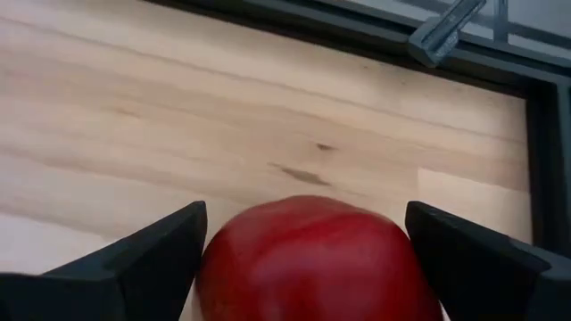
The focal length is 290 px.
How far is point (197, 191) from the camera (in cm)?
14.7
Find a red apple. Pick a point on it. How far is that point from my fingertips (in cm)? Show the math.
Where the fingertips would meet: pixel (312, 212), depth: about 10.9 cm
Red apple: pixel (310, 259), depth: about 7.3 cm
Forward = object depth - fingertip depth = 7.3 - 10.9 = -3.6 cm
Right of the fingertips: about -0.4 cm
Down from the fingertips: about 0.6 cm
Distance = sqrt(forward^2 + right^2 + down^2) = sqrt((-3.6)^2 + (-0.4)^2 + 0.6^2) = 3.7 cm
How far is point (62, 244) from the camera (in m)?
0.132
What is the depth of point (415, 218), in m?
0.101
